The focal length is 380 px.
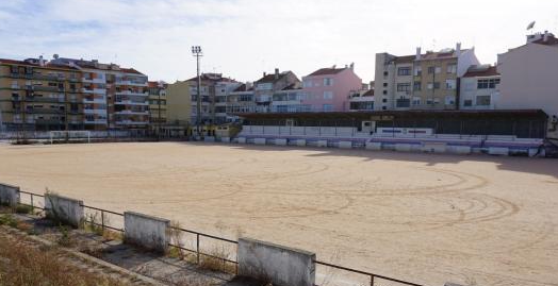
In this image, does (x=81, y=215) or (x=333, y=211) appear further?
(x=333, y=211)

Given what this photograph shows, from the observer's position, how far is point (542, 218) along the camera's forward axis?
657 inches

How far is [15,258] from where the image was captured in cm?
869

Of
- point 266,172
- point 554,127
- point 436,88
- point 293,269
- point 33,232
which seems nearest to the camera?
point 293,269

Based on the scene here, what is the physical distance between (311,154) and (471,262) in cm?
3840

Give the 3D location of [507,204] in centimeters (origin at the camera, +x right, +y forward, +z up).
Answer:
(1198, 1942, -324)

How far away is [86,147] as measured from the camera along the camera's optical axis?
62117mm

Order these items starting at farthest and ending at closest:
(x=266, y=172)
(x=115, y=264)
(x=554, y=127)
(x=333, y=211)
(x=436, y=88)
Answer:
1. (x=436, y=88)
2. (x=554, y=127)
3. (x=266, y=172)
4. (x=333, y=211)
5. (x=115, y=264)

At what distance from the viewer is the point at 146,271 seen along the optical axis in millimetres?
9783

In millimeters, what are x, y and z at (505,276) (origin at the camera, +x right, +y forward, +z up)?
(6365, 10379, -3773)

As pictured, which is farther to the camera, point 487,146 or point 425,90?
point 425,90

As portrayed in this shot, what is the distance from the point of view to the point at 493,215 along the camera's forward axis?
1734 cm

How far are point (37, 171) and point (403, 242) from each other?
3096 centimetres

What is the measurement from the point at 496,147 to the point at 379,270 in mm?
47581

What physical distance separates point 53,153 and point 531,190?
52269mm

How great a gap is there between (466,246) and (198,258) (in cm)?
920

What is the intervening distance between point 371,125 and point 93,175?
50052 millimetres

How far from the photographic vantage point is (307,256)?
8.28 m

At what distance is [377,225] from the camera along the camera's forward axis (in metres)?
15.6

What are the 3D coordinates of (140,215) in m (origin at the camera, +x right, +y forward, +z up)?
(-4.37, 11.86, -2.28)

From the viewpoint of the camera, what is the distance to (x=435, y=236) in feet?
46.3

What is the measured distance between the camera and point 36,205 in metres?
17.9

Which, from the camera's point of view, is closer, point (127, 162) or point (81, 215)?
point (81, 215)
